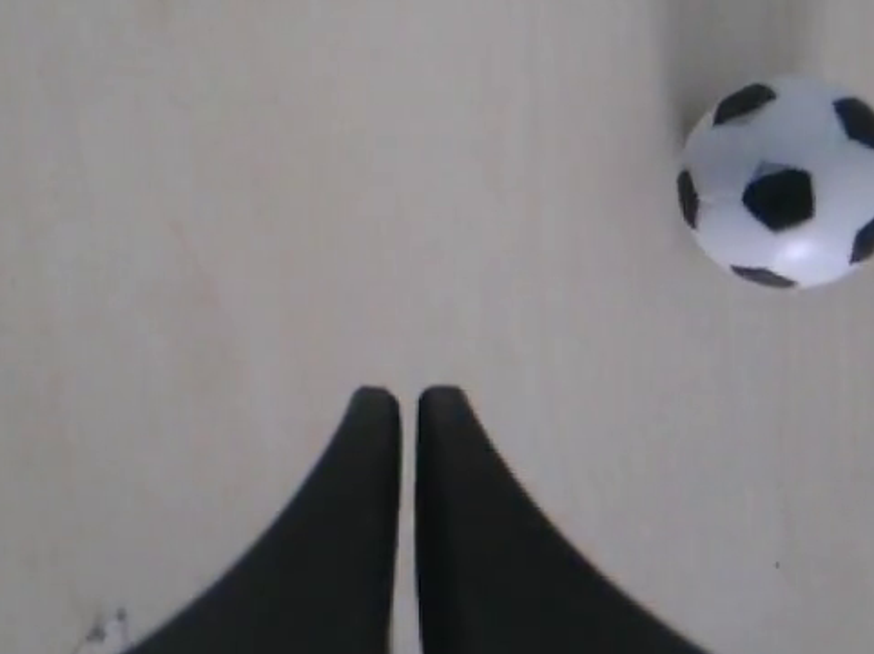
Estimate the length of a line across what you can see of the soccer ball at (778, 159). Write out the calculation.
Physical size ≈ 3.4 cm
Endpoints: (740, 91), (843, 277)
Apparent size = √((843 − 740)² + (277 − 91)²) = 213 px
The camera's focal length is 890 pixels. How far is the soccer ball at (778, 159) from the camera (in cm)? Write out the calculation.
Distance = focal length × physical size / apparent size = 890 × 3.4 / 213 = 14.2 cm
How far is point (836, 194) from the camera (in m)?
0.138
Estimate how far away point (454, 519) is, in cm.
8.4
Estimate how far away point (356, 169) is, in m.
0.164
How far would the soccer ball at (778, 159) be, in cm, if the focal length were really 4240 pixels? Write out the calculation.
Distance = focal length × physical size / apparent size = 4240 × 3.4 / 213 = 67.7 cm
